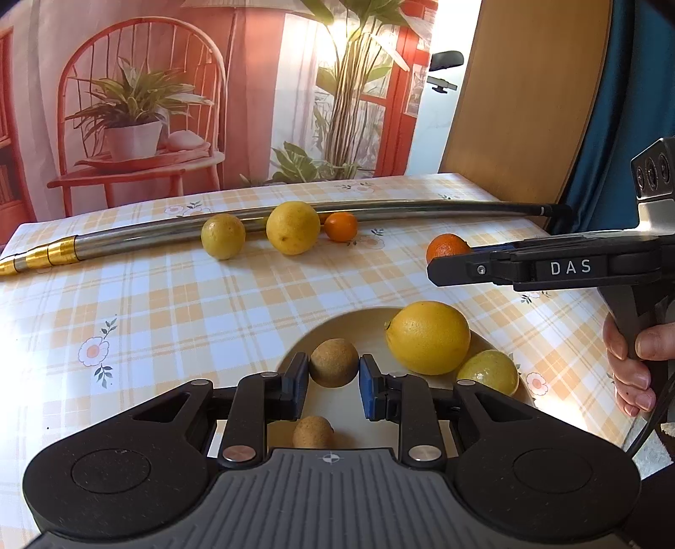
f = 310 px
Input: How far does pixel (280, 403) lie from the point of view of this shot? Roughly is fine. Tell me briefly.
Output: From the viewpoint of this photo, pixel (280, 403) is 0.10 m away.
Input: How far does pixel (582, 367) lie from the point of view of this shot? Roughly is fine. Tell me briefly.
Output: From the viewpoint of this photo, pixel (582, 367) is 0.26 m away.
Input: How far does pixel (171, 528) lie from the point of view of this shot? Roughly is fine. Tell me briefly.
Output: From the viewpoint of this photo, pixel (171, 528) is 0.04 m away.
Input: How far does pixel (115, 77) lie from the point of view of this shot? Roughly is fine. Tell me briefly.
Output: From the viewpoint of this photo, pixel (115, 77) is 0.44 m away.
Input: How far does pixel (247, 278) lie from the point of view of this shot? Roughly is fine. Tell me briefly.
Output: From the viewpoint of this photo, pixel (247, 278) is 0.30 m away.
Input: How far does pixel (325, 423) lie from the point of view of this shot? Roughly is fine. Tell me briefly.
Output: From the viewpoint of this photo, pixel (325, 423) is 0.17 m away.
